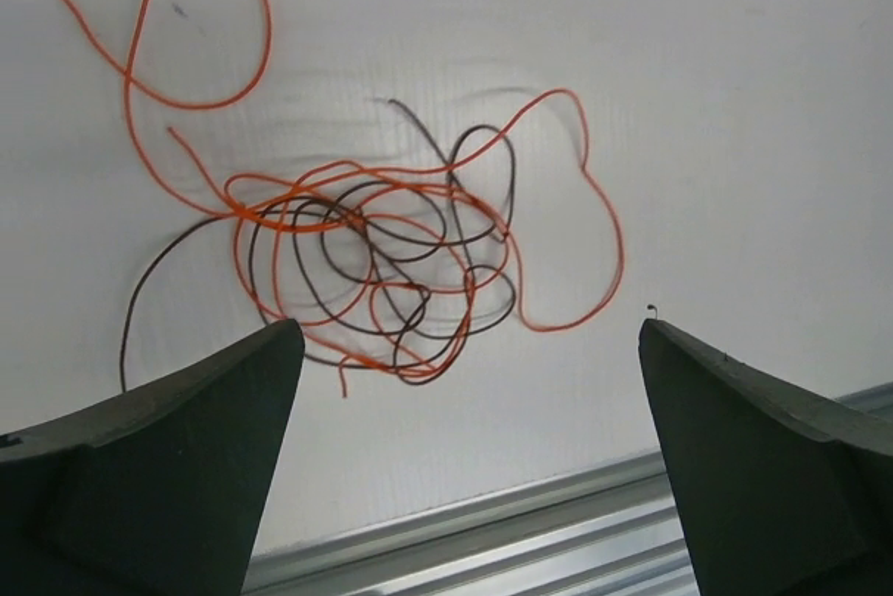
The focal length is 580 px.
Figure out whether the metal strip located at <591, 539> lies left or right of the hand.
I'm going with right.
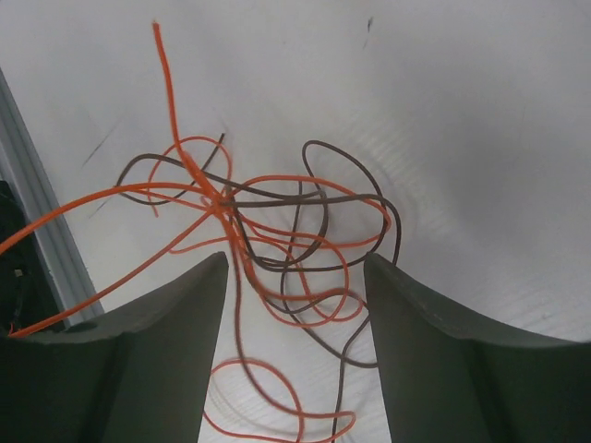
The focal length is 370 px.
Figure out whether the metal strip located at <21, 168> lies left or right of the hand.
I'm going with left.
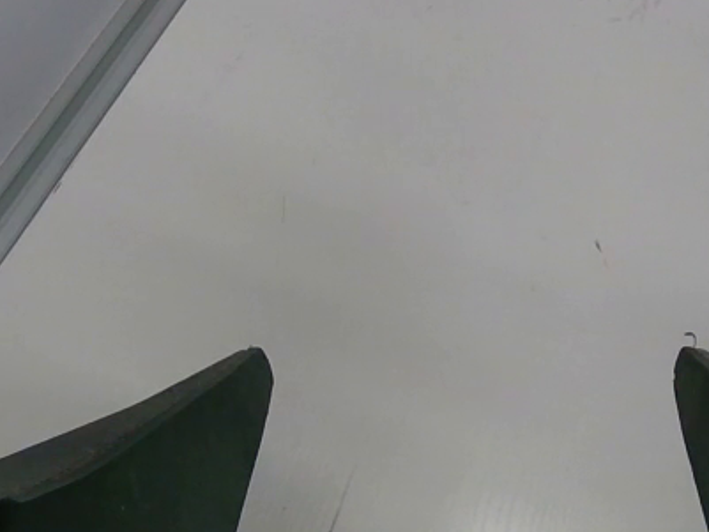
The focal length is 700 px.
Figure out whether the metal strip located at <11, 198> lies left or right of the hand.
I'm going with left.
